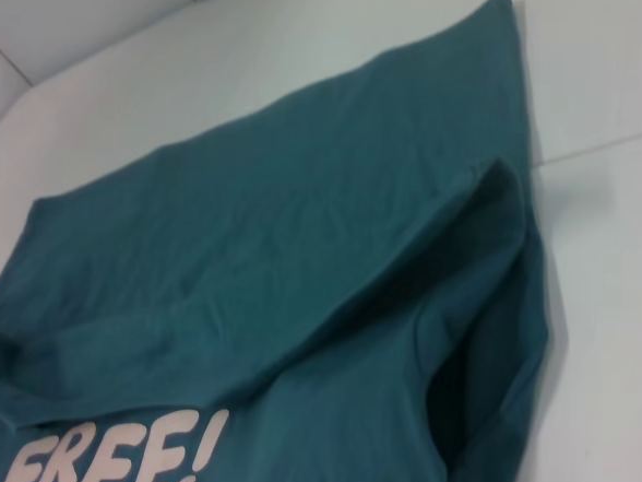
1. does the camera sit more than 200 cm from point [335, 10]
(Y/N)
N
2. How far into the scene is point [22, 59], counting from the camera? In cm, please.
114.1 cm
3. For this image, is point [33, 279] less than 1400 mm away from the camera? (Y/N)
Y
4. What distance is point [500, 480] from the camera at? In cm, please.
25.1 cm
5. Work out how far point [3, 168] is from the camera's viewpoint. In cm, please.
92.2 cm
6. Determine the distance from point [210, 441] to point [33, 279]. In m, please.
0.343 m
